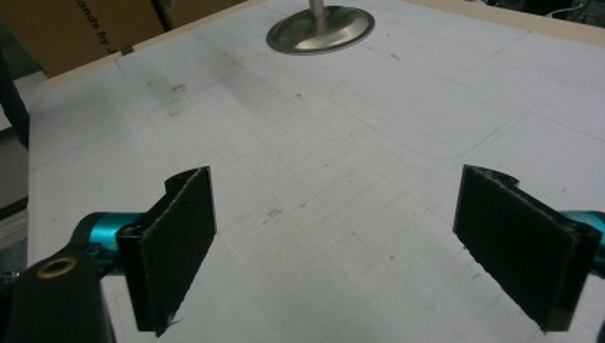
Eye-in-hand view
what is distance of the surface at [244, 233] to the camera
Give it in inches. 8.3 in.
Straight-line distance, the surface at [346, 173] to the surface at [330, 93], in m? 0.111 m.
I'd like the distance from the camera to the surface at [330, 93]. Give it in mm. 310 mm.
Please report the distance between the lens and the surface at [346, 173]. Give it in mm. 233 mm.
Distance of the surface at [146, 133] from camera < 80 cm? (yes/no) Yes.
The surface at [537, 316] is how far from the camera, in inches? 2.7 in.
